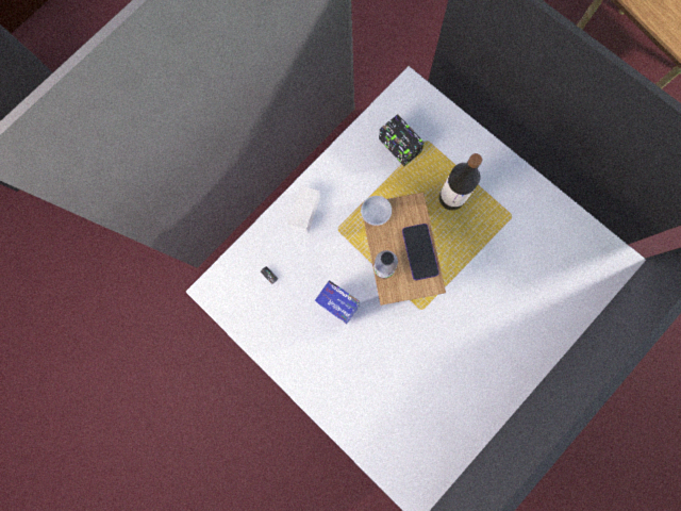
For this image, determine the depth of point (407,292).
Approx. 1.22 m.
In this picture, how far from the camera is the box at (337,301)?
Approx. 1.19 m.
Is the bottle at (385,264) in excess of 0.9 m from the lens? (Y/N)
Y.
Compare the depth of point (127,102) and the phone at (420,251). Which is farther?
The phone at (420,251).
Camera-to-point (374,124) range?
Approx. 1.46 m.
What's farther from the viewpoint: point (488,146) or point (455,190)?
Point (488,146).
